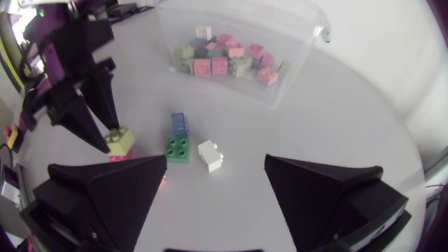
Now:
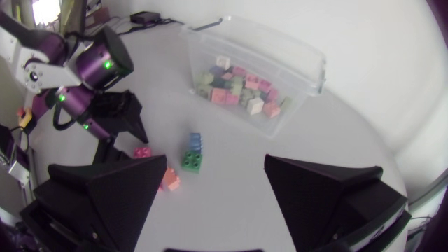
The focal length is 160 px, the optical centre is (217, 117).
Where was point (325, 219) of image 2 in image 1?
on the gripper
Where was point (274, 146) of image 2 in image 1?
[275, 120]
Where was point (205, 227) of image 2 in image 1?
[204, 230]
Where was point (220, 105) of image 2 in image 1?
[206, 79]
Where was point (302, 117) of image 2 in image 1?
[304, 83]
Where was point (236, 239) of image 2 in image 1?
[245, 240]
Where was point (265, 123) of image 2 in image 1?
[262, 91]
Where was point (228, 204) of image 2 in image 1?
[229, 198]
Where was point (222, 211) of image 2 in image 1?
[222, 207]
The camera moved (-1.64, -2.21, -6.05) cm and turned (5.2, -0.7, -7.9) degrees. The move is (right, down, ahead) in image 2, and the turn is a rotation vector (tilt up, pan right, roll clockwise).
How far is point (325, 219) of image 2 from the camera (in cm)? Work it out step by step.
In image 1: it moves with the camera, so can't triangulate
Estimated depth ≈ 4.1 cm
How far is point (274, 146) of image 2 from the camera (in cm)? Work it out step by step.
In image 1: (275, 120)
Lens distortion: small
Corrected for the turn = (275, 120) rotated by (-5.2, 0.7, 7.9) degrees = (276, 143)
Shift in y = 143 − 146 = -3 px, too small to triangulate
Estimated depth ≈ 33.1 cm
